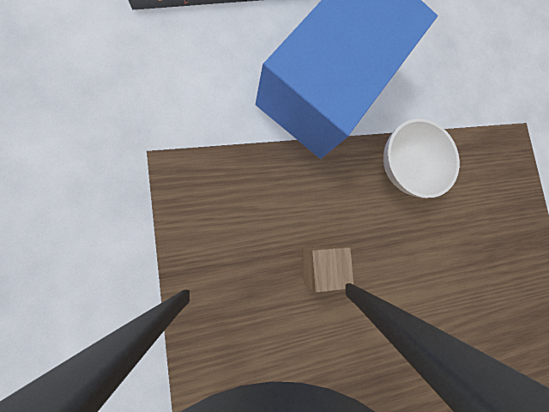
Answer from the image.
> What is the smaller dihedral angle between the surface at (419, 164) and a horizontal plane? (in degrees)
1 deg.
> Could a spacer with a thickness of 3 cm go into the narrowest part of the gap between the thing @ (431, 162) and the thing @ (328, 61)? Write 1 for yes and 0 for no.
1
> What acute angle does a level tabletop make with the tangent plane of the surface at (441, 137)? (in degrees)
75 deg.
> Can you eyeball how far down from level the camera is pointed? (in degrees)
78 deg.
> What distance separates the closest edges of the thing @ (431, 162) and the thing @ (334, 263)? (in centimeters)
8 cm.
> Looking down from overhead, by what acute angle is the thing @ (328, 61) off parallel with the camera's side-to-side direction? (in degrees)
53 deg.
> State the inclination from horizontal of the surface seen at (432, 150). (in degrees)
51 deg.
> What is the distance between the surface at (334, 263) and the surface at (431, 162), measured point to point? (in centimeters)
17 cm.
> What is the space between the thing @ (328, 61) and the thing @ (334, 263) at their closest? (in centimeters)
9 cm.
